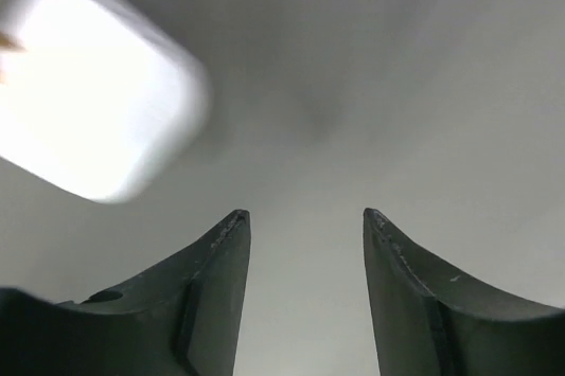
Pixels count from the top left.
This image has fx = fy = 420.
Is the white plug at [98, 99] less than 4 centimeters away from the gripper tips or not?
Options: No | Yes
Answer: No
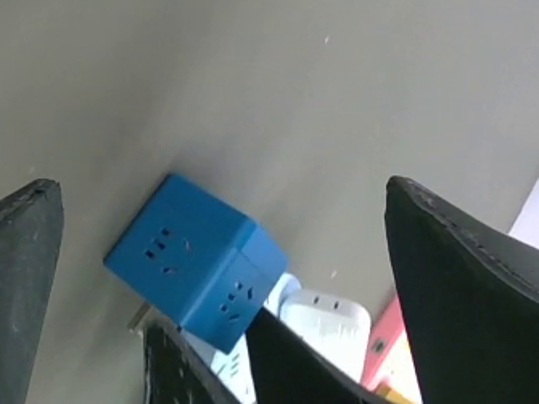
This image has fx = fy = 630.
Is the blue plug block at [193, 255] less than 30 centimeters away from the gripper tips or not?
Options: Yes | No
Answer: Yes
